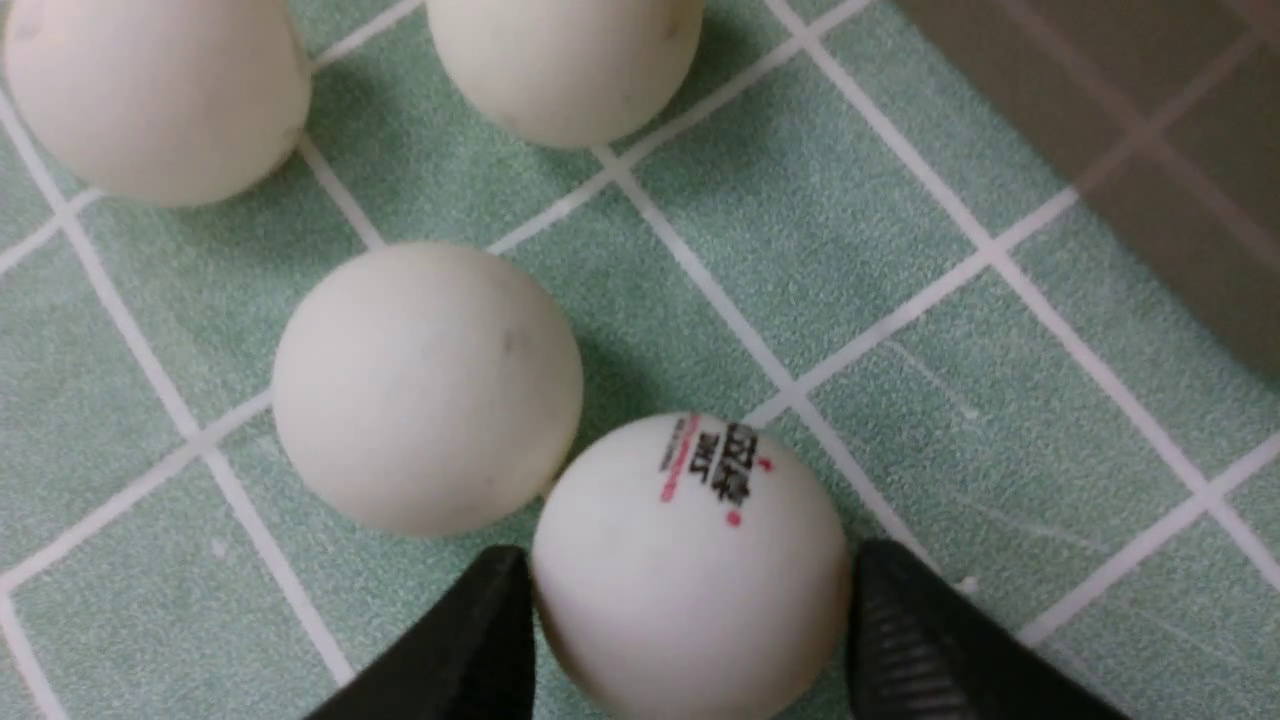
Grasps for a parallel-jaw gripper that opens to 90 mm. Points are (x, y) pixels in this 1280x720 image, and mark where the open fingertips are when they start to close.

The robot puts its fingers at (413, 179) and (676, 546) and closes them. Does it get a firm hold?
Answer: Yes

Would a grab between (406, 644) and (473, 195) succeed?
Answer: Yes

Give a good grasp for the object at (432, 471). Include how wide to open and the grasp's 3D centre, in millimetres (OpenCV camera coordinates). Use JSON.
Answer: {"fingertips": [[320, 585], [587, 242]], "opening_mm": 63, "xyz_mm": [-29, 4, 133]}

